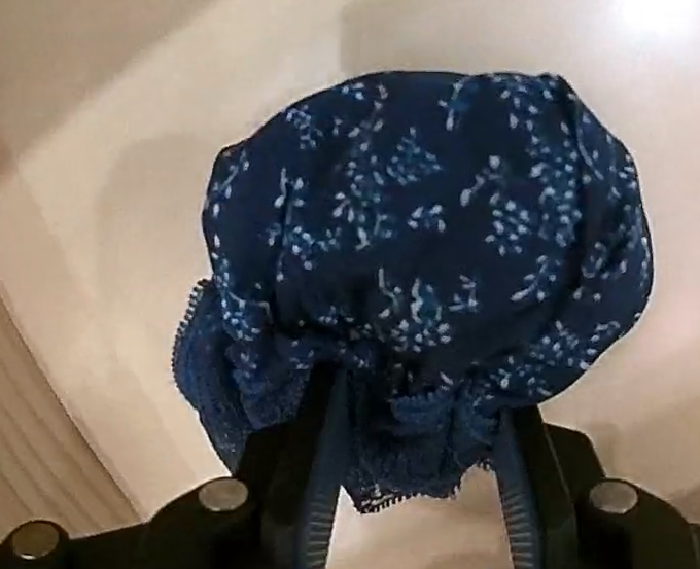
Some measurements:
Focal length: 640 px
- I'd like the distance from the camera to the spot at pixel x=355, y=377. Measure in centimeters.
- The camera is 10.4 centimetres from the spot at pixel x=355, y=377.
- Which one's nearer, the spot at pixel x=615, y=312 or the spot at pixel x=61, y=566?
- Pretty sure it's the spot at pixel x=61, y=566.
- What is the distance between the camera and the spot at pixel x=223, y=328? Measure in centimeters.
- About 10.9 centimetres.
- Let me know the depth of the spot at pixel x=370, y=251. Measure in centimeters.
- Looks like 9.5 centimetres.
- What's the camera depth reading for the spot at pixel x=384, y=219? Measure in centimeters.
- I'd say 9.5 centimetres.
